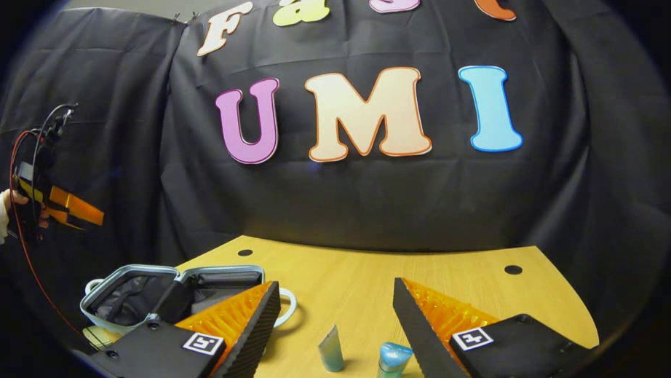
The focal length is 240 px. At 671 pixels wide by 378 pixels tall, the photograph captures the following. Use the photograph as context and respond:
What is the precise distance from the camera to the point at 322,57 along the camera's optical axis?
2.358 ft

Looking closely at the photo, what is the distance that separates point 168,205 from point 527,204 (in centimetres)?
158.2

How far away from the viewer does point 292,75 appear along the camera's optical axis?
2.442 feet

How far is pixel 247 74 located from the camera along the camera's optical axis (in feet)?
2.585

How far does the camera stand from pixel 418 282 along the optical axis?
0.564m

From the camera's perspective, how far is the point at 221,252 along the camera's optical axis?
802mm

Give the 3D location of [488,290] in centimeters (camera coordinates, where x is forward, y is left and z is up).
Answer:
(45.4, -39.3, -30.3)

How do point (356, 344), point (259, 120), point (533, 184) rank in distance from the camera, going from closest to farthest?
point (356, 344)
point (533, 184)
point (259, 120)

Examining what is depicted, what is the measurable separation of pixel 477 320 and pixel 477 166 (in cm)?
64.1

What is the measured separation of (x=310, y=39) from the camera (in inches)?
28.55

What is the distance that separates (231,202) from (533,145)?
44.42 inches

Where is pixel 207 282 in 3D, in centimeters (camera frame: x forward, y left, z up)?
(53.3, 35.7, -29.8)

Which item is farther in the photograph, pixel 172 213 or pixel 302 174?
pixel 172 213

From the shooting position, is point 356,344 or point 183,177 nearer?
point 356,344

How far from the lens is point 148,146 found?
882mm

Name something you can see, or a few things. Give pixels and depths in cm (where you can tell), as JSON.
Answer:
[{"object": "blue tube", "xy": [391, 363]}, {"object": "teal tube", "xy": [330, 349], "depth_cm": 25.6}, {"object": "suitcase", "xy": [162, 284], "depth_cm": 46.2}]

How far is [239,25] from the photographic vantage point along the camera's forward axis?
0.806 metres

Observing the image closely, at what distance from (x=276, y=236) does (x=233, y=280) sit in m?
0.336
